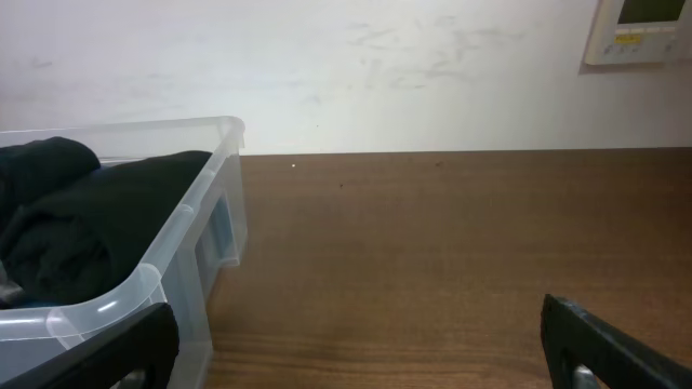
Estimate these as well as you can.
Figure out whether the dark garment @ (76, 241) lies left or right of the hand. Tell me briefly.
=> Left, no doubt.
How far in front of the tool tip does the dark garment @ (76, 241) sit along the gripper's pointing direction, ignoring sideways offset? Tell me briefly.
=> Looks like 0.092 m.
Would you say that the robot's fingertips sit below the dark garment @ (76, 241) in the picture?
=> Yes.
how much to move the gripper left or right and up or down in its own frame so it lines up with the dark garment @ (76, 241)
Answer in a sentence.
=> Move 0.149 m left and 0.034 m down.
